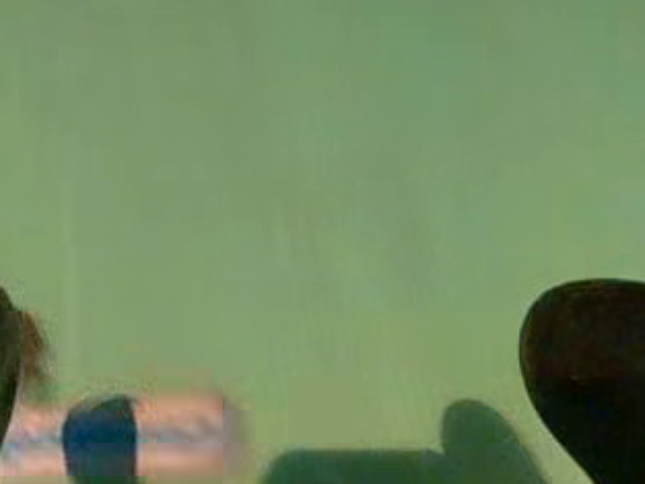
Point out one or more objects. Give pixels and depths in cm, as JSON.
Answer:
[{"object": "blue-marked key", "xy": [126, 435], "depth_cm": 16.8}]

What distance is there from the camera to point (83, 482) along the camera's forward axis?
162 millimetres

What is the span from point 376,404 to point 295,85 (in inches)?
3.74

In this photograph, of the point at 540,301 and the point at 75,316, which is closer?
the point at 540,301

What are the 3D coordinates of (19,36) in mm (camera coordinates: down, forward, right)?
(-59, 233, -87)

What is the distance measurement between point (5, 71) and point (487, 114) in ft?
0.433

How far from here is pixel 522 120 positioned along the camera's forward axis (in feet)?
0.754

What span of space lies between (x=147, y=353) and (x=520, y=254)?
3.56 inches

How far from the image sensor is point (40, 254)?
190mm

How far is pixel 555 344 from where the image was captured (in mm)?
99

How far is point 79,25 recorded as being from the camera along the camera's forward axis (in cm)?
23.8

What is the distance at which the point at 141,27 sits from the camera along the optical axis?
0.240 metres

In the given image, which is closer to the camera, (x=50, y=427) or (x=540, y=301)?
(x=540, y=301)

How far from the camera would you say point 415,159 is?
218mm

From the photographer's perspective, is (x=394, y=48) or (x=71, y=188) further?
(x=394, y=48)

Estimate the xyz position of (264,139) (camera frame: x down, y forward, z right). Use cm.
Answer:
(-2.7, 21.8, -1.5)

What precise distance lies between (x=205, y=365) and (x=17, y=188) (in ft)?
0.224

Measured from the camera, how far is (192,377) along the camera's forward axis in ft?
0.578
